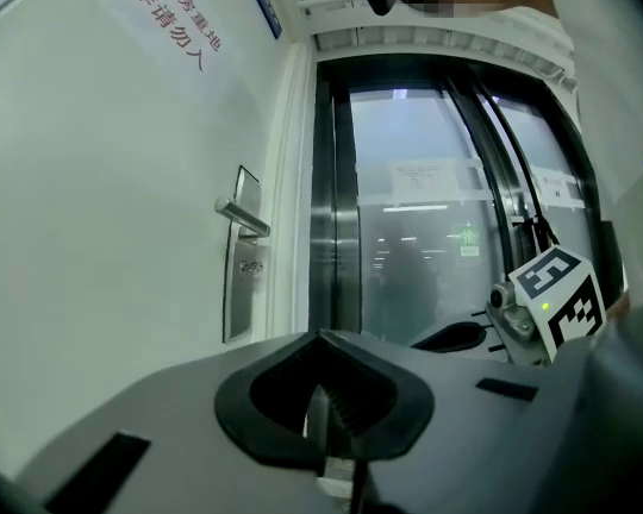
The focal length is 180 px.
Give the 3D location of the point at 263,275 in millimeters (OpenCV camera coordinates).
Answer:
(-119, 39, 361)

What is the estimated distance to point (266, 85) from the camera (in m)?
0.36

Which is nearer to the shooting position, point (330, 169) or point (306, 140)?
point (306, 140)

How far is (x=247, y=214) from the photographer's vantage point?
0.24 metres

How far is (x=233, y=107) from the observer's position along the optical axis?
266 millimetres

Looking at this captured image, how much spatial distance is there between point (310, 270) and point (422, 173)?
685 millimetres

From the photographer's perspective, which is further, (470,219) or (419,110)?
(419,110)

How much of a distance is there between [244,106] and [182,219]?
0.30 m

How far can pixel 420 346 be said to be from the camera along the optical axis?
0.17 metres

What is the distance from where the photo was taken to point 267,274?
36.2 centimetres

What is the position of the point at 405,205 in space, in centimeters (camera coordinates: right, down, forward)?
(37.5, -22.6, 74.2)

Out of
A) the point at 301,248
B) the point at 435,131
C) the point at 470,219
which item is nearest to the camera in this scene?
the point at 301,248

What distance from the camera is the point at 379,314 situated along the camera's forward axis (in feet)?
2.37

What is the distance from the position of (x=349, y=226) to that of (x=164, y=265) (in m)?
0.70

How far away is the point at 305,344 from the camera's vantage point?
9.5 centimetres

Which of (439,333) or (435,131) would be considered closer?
(439,333)

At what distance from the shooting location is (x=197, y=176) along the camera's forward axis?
216mm

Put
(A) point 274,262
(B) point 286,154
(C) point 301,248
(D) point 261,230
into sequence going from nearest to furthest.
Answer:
(D) point 261,230
(A) point 274,262
(B) point 286,154
(C) point 301,248

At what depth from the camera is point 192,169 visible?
205mm

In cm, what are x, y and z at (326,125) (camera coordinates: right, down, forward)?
(3.5, -71.9, 84.1)

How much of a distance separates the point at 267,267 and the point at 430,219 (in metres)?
0.70

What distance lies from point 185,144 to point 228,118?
127 millimetres

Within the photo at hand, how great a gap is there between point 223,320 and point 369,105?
1.27 metres
